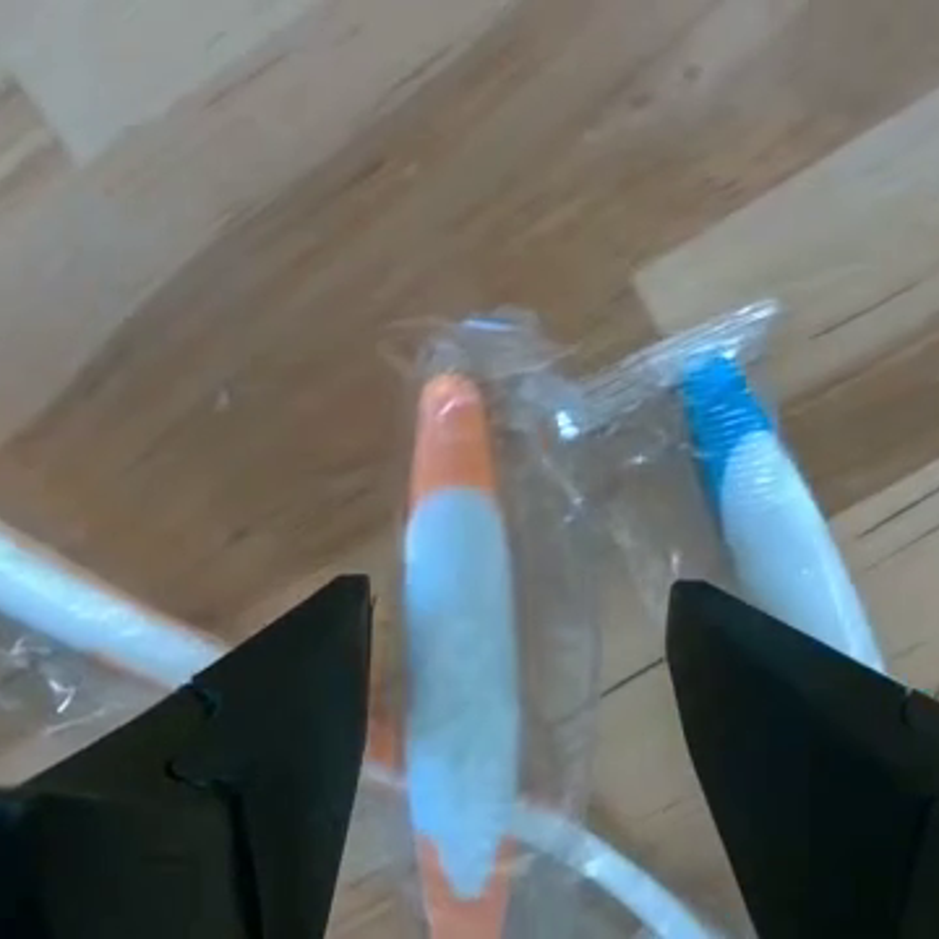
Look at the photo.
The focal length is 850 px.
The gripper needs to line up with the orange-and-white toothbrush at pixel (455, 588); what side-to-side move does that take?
left by 0.3 inches
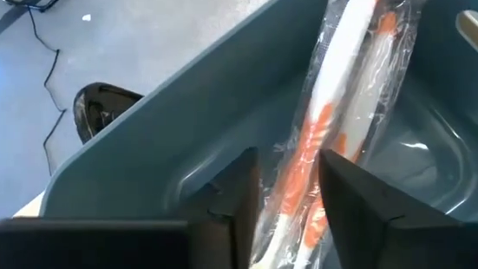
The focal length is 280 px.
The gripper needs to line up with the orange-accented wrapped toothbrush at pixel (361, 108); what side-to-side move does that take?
right by 1.4 inches
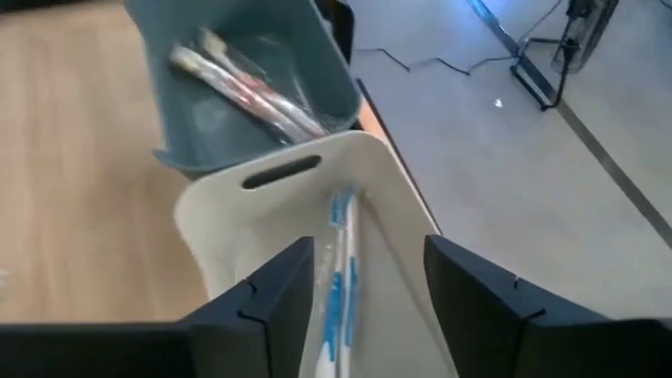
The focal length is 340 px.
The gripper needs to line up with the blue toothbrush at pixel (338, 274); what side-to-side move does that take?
left by 0.5 inches
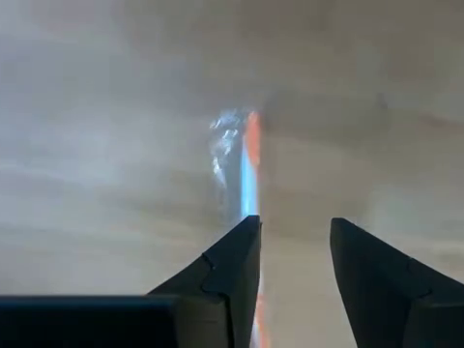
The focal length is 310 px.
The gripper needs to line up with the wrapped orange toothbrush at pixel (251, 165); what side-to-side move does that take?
left by 0.7 inches
